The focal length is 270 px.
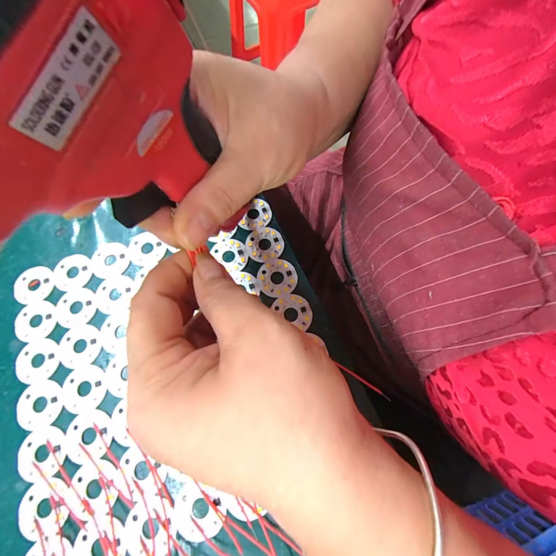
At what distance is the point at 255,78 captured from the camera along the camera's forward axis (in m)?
0.130

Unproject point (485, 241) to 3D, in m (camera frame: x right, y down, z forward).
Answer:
(0.104, -0.018, 0.134)

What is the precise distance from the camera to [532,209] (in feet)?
0.429

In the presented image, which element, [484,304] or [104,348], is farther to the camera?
[104,348]

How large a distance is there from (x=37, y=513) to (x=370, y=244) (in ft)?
0.919

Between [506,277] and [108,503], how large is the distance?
10.25 inches

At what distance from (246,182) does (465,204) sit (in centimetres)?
11.3

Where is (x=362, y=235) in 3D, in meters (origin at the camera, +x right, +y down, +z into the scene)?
(0.066, -0.034, 0.209)

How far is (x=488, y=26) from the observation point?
126mm

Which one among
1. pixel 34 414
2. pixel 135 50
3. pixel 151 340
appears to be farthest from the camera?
pixel 34 414

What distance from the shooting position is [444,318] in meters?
0.154

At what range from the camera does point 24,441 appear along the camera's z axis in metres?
0.178

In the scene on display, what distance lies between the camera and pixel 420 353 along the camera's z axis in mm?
176

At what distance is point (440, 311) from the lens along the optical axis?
0.508 feet

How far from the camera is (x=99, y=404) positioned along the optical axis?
0.185 metres

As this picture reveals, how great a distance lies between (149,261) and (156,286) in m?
0.033

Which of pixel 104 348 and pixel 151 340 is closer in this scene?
pixel 151 340

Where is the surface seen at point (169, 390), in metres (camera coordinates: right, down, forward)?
(-0.037, 0.038, 0.091)

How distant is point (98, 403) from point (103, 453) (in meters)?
0.031

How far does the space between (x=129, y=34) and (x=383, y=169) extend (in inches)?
5.94

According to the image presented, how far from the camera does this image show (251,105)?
12.8 cm

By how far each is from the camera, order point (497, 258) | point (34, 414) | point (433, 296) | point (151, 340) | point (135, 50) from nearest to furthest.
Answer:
point (135, 50) → point (151, 340) → point (497, 258) → point (433, 296) → point (34, 414)
